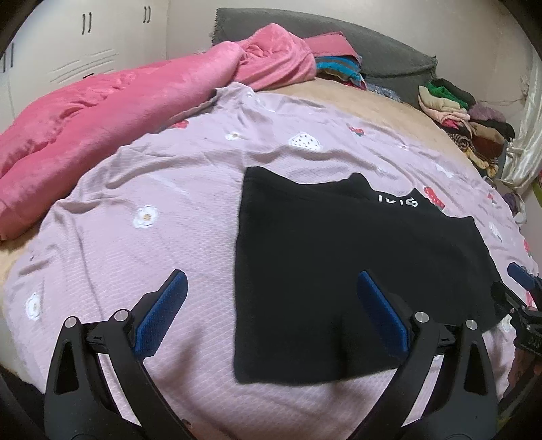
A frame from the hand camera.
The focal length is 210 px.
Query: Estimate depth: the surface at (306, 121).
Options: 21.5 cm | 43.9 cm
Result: 43.9 cm
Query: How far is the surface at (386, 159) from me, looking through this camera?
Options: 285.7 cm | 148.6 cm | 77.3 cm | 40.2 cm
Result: 40.2 cm
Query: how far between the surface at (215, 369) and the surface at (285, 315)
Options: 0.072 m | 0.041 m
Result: 0.072 m
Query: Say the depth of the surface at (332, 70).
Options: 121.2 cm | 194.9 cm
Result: 121.2 cm
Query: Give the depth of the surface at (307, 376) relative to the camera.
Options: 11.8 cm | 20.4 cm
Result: 11.8 cm
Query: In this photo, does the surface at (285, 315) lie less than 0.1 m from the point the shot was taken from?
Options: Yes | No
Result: No
